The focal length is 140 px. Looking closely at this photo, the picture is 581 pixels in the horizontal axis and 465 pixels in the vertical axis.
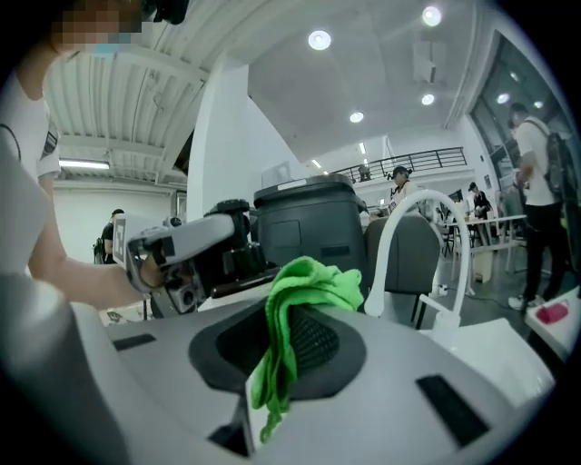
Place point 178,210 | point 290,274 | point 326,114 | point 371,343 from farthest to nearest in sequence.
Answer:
point 326,114 → point 178,210 → point 290,274 → point 371,343

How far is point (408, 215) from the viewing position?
49.9cm

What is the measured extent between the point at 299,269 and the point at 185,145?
2.741 m

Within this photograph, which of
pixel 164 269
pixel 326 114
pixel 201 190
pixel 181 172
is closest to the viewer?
pixel 164 269

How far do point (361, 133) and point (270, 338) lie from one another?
20.796 feet

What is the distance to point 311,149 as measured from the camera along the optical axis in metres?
5.234

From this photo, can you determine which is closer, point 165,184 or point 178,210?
point 178,210

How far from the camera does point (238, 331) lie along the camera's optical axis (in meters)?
0.063

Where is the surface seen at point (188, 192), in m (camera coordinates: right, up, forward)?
(-0.469, 0.192, 0.581)

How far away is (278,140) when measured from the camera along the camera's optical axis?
262.2 centimetres

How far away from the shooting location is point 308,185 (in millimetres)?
537

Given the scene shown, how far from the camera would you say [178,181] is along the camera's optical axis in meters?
2.594

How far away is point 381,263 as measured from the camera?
0.530 feet

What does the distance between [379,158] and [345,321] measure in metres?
6.427

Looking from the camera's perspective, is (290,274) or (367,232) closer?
(290,274)

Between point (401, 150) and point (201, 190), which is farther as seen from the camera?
point (401, 150)

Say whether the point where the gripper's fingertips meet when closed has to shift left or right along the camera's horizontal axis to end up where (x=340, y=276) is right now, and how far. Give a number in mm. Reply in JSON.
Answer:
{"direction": "right", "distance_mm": 49}

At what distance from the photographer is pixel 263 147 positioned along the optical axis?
2.210 meters

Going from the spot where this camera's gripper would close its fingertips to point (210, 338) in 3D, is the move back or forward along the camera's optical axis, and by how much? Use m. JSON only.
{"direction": "back", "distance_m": 0.059}

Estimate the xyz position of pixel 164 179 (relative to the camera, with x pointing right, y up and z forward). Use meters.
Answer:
(-2.647, 1.153, 2.366)

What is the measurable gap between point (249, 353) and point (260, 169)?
7.636ft

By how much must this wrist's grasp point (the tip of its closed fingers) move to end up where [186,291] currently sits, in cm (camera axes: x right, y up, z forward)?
(-10.8, -1.8, 2.8)

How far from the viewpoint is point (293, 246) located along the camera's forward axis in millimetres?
611

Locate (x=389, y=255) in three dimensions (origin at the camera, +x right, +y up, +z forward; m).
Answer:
(0.540, -0.125, 0.591)

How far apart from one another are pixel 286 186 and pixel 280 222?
6.61 inches

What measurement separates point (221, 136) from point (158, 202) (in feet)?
10.721

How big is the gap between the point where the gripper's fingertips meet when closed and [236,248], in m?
0.051
